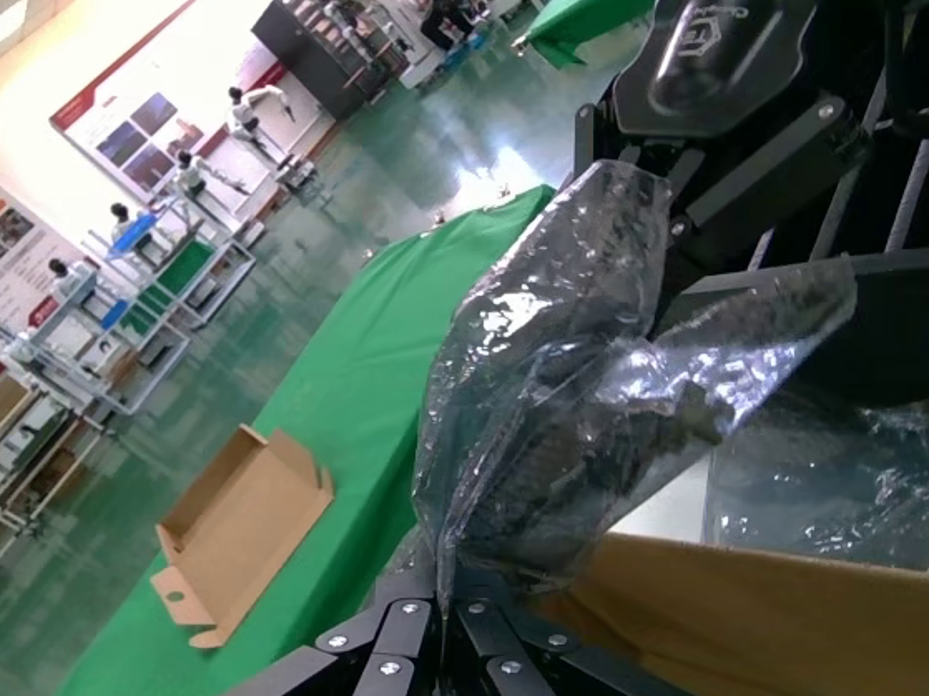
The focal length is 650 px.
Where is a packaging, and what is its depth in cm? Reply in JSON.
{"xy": [228, 535], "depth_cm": 102.2}
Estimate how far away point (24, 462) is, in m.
5.818
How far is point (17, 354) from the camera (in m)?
6.097
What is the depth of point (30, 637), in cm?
416.1
